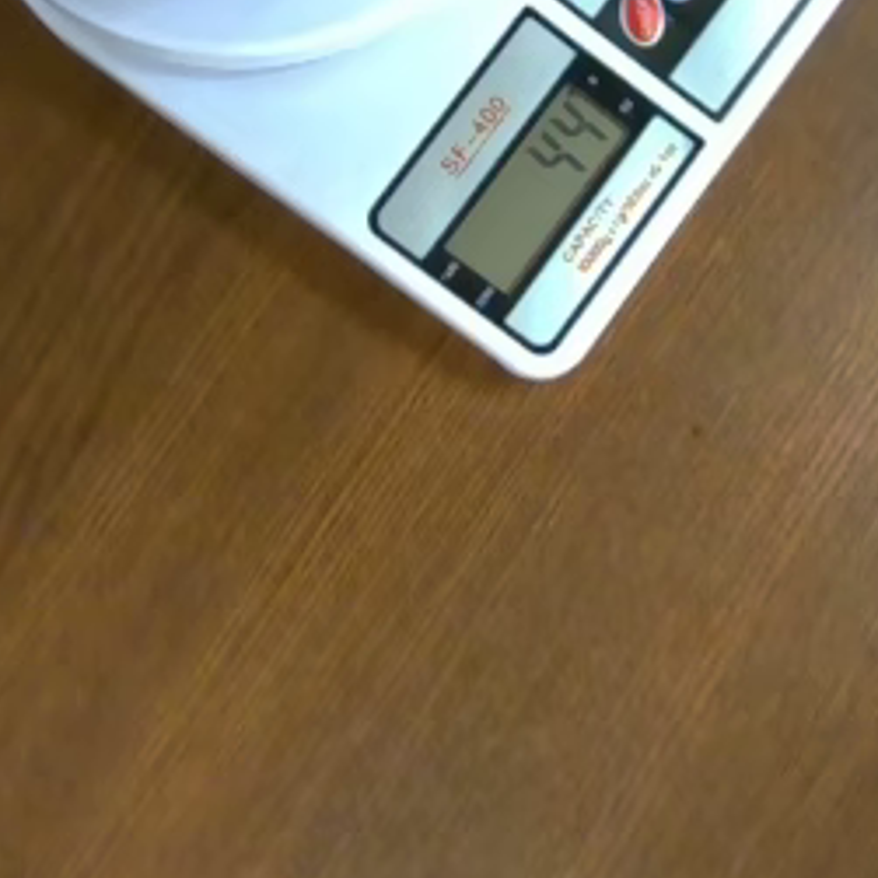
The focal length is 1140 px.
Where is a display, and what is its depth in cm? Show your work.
Location: (575, 145)
Opposite edges: (477, 271), (601, 105)
Size in the image = √((601 − 477)² + (271 − 105)²) = 207 px
Real size ≈ 5.2 cm
Distance = focal length × real size / size in the image = 1140 × 5.2 / 207 = 28.6 cm
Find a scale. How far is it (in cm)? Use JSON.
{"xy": [487, 75], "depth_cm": 28.0}
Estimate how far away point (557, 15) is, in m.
0.282
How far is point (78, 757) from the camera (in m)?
0.284
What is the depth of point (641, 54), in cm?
28.4
